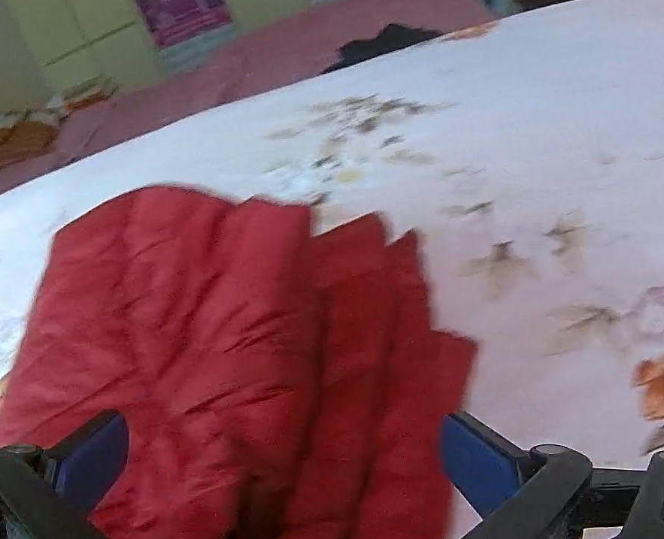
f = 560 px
Q1. Depth to the spot at [178, 112], please.
A1. About 165.6 cm.

Q2. Given 43 cm, is the spot at [168, 172] nearer the camera than that?
A2. No.

Q3. is the spot at [649, 280] more distant from the lens than the spot at [185, 160]
A3. No.

Q4. In this picture, how far from the camera is the spot at [300, 46]?
A4. About 171.8 cm.

